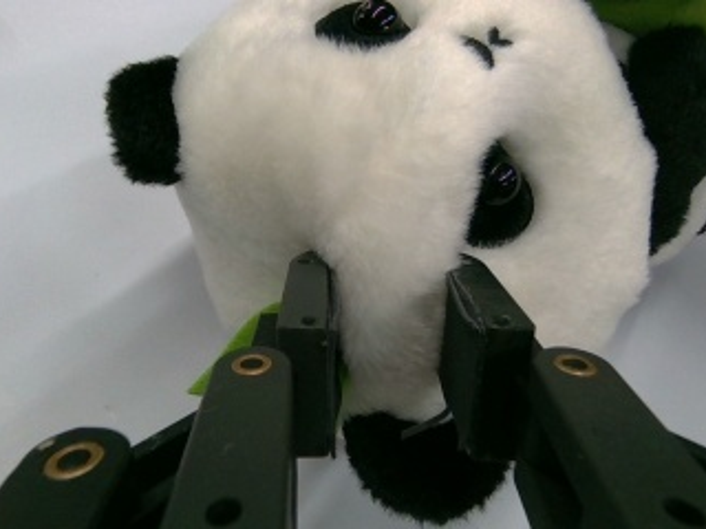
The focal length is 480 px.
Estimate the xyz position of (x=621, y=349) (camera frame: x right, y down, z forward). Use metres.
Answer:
(0.115, 0.036, 0.207)

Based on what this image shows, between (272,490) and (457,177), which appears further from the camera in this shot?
(457,177)

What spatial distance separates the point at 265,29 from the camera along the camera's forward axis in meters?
0.11

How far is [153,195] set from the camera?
188 millimetres

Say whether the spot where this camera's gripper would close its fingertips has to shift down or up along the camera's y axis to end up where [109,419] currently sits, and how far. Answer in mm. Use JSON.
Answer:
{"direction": "down", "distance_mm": 38}

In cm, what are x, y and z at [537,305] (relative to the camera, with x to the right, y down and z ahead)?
(4.0, 0.9, 10.4)

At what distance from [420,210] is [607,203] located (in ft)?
0.16

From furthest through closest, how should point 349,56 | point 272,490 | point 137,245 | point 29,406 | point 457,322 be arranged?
point 137,245, point 29,406, point 349,56, point 457,322, point 272,490

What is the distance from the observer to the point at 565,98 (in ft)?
0.36

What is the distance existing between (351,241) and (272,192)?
0.03 m

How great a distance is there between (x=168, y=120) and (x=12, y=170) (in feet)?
0.35

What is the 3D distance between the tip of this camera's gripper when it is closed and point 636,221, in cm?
6.6

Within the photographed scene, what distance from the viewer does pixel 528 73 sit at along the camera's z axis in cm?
10.6

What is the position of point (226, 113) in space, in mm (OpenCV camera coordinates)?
(-32, -37, 118)

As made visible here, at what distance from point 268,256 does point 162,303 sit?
0.07 metres

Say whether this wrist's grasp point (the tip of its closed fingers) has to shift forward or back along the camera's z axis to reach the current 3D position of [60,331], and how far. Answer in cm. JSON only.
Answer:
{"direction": "forward", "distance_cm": 3.3}

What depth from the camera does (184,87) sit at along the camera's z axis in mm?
109

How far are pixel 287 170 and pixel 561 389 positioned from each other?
0.08 meters

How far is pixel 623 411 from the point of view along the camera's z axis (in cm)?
6.2

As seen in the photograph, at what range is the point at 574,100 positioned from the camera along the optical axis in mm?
109

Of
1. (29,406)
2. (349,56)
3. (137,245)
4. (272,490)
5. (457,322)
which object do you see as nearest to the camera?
(272,490)

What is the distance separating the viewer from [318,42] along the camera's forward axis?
0.367 feet

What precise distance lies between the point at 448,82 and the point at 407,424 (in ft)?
0.25

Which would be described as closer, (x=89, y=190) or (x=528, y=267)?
(x=528, y=267)

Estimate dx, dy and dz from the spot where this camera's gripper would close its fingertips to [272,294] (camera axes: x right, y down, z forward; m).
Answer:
(-0.028, 0.000, 0.011)

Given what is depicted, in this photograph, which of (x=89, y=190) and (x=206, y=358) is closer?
(x=206, y=358)

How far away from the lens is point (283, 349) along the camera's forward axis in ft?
0.24
